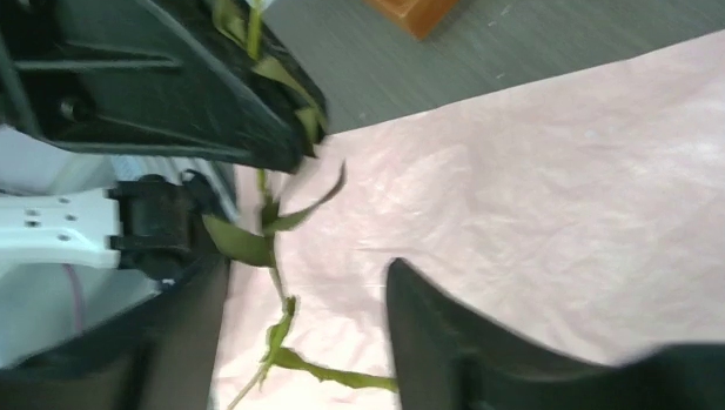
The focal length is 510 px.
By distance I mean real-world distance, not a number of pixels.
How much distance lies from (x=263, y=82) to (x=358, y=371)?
384 millimetres

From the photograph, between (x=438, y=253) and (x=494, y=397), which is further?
(x=438, y=253)

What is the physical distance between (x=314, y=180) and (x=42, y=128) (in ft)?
1.30

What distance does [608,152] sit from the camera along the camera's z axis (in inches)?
16.53

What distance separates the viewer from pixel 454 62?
498mm

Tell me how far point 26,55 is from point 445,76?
41.8 centimetres

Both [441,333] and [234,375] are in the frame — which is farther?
[234,375]

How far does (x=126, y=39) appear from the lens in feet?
0.40

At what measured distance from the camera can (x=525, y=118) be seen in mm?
454

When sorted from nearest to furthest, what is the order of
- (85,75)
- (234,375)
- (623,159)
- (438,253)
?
(85,75) → (623,159) → (438,253) → (234,375)

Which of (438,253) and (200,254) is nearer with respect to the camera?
(438,253)

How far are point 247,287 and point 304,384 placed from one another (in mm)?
116

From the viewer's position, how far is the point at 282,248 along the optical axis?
51.0 cm

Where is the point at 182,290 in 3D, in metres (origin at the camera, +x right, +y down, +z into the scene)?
(-0.039, 0.019, 0.108)

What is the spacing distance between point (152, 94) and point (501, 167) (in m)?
0.37

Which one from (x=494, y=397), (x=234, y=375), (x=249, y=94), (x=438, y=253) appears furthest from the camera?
(x=234, y=375)

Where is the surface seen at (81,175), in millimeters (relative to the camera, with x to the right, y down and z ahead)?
(-420, -44, 721)

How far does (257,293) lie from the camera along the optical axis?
1.682ft

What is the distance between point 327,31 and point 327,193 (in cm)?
20.0

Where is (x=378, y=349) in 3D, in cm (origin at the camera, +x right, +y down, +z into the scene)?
(1.4, 12.9, 45.7)

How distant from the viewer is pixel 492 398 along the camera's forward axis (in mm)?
61

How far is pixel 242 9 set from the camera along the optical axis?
0.398ft

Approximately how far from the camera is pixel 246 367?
49.4 cm
